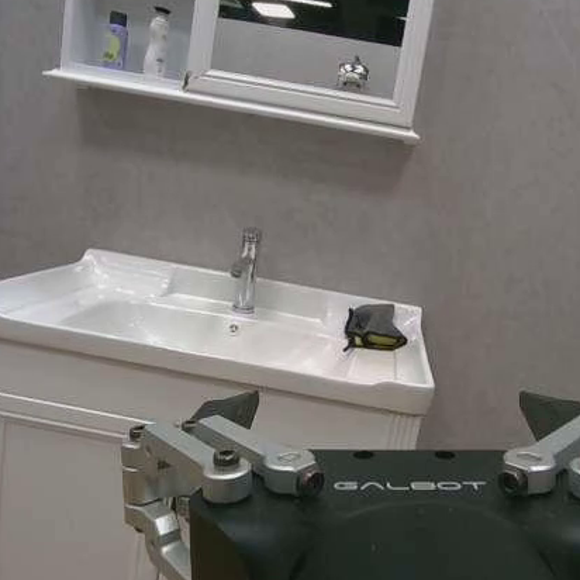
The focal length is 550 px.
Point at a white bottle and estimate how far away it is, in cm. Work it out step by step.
Position in the image: (159, 33)
Edge pixels: (153, 74), (160, 7)
Size in pixels = √((160 - 153)² + (74 - 7)²) = 67 px
Real size ≈ 14.0 cm
Depth = focal length × real size / size in pixels = 550 × 14.0 / 67 = 114.9 cm
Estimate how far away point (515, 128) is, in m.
1.224
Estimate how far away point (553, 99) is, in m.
1.210
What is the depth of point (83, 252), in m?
1.313
